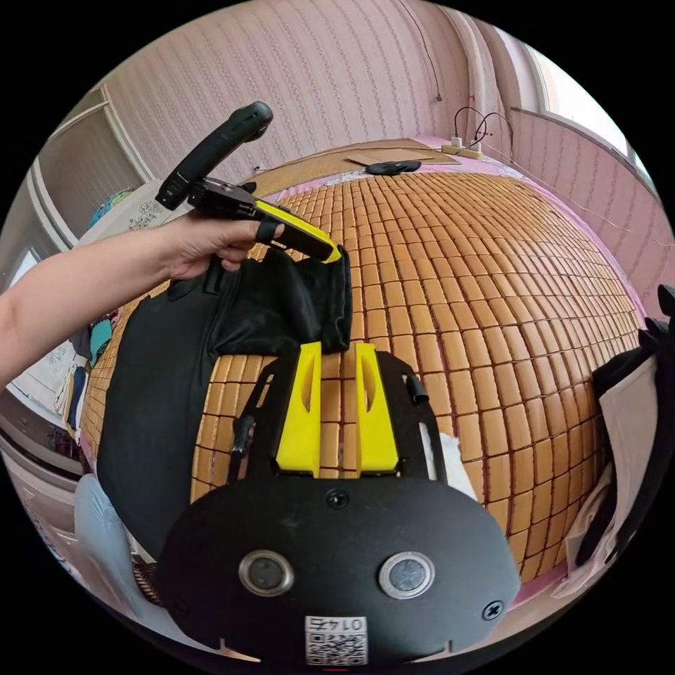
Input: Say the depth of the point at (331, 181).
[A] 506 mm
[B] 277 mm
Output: A
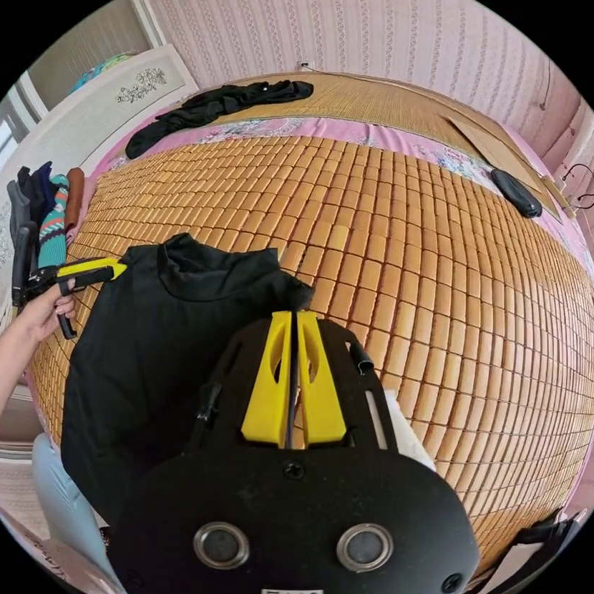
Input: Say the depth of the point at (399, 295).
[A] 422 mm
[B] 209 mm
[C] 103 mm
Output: B
